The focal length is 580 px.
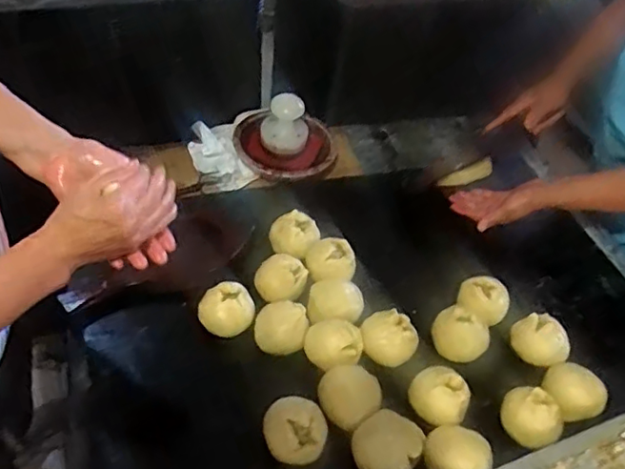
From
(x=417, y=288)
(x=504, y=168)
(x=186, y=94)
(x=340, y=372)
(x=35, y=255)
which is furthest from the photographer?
(x=504, y=168)

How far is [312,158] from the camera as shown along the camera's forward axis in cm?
108.4

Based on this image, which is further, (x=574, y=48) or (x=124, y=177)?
(x=574, y=48)

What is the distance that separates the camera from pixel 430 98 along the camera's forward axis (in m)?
1.245

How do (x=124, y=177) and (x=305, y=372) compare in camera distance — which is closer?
(x=124, y=177)

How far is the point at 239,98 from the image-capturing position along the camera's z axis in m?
1.110

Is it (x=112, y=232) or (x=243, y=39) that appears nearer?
(x=112, y=232)

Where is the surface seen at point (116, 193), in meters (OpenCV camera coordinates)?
(-0.189, -0.040, 0.557)

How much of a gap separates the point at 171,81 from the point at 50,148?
459mm

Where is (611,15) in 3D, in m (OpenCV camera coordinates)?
(0.524, -0.384, 1.041)

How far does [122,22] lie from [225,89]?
0.222 m

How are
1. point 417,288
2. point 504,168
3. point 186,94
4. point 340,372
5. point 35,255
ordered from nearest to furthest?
1. point 35,255
2. point 340,372
3. point 417,288
4. point 186,94
5. point 504,168

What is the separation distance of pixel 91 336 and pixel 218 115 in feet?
1.646

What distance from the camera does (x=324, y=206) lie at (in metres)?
0.996

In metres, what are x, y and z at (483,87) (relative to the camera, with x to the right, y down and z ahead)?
(0.356, -0.307, 1.227)

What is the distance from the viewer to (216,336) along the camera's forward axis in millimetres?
795

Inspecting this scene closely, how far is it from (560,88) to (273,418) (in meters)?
0.758

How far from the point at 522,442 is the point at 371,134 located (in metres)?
0.688

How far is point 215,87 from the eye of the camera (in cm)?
108.1

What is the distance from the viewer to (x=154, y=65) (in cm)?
101.3

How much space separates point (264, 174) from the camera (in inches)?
40.85

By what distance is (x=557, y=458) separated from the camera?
28.47 inches

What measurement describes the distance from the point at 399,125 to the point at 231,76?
1.263 feet
